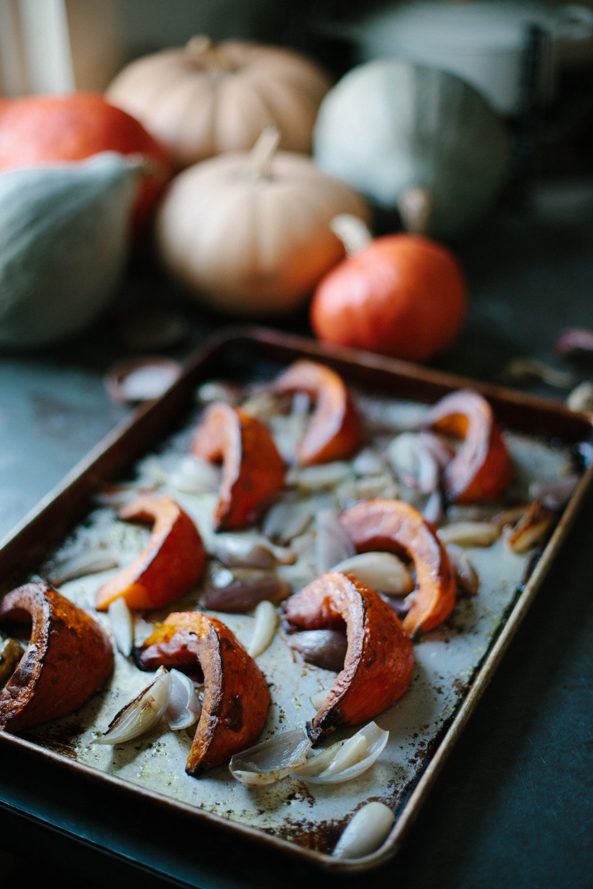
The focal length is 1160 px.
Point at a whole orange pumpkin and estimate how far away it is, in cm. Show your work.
Location: (392, 298)
Edge pixels: (312, 310), (465, 289)
Size in the image = √((465 − 312)² + (310 − 289)²) = 154 px
Actual size ≈ 11.8 cm
Distance = focal length × actual size ÷ size in the image = 1160 × 11.8 ÷ 154 = 88.9 cm
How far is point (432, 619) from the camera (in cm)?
66.2
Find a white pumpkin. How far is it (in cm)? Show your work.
Location: (220, 97)
Edge pixels: (107, 97), (322, 97)
Size in the image = 322 − 107 = 215 px
Actual size ≈ 19.6 cm
Distance = focal length × actual size ÷ size in the image = 1160 × 19.6 ÷ 215 = 105.7 cm
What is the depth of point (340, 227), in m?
0.915
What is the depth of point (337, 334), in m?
0.898
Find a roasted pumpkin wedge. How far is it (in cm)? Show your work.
Location: (363, 652)
Edge pixels: (333, 571), (372, 718)
Size in the image = √((372 − 333)² + (718 − 571)²) = 152 px
Actual size ≈ 8.2 cm
Distance = focal length × actual size ÷ size in the image = 1160 × 8.2 ÷ 152 = 62.6 cm
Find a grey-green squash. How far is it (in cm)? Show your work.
Location: (413, 143)
Edge pixels: (326, 95), (497, 189)
Size in the image = √((497 − 326)² + (189 − 95)²) = 195 px
Actual size ≈ 17.0 cm
Distance = focal length × actual size ÷ size in the image = 1160 × 17.0 ÷ 195 = 101.1 cm
